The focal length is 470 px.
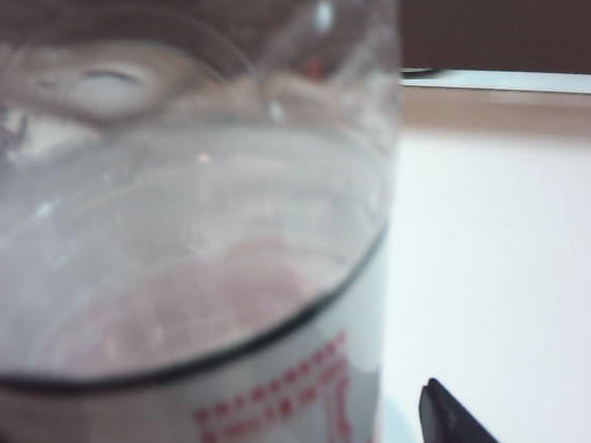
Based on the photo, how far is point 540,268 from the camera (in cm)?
23.6

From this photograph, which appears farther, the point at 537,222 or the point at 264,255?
the point at 264,255

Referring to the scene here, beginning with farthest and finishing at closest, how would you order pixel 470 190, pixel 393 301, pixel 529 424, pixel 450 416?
pixel 470 190 → pixel 393 301 → pixel 529 424 → pixel 450 416

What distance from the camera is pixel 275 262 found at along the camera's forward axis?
0.366 metres

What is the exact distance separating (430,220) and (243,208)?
0.601ft

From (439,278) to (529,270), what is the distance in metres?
0.045

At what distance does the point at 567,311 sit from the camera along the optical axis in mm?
212

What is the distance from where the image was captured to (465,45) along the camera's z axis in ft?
1.375

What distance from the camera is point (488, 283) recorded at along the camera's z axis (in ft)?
0.756

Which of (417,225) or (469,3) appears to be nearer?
(417,225)

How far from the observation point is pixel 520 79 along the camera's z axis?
0.458m

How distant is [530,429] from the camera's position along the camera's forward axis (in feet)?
0.552

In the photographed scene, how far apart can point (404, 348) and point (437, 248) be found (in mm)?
73

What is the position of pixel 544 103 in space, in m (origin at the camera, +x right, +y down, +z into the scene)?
(0.217, -0.103, 0.407)

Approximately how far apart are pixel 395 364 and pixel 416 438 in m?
0.032

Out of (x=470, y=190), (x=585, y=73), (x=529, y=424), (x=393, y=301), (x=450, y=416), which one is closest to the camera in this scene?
(x=450, y=416)

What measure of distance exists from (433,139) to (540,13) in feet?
0.464

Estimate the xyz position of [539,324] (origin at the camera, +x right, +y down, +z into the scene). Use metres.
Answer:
(0.107, 0.045, 0.207)

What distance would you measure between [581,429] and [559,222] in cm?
13.3

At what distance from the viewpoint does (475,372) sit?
189 mm

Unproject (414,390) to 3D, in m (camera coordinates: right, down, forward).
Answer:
(0.047, 0.066, 0.185)

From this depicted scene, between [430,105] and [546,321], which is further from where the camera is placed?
[430,105]

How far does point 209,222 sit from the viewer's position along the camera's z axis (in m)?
0.394
